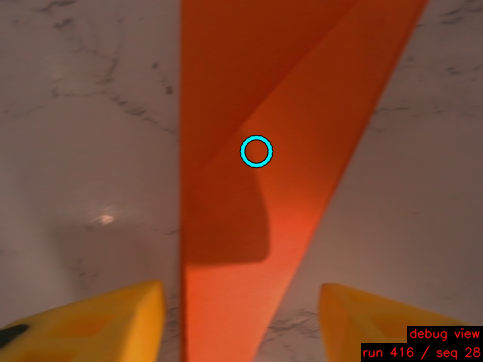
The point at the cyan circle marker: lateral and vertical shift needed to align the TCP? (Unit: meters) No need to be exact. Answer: 0.00 right, 0.04 up
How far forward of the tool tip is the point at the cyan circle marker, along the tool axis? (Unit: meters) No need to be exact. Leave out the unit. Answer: 0.03
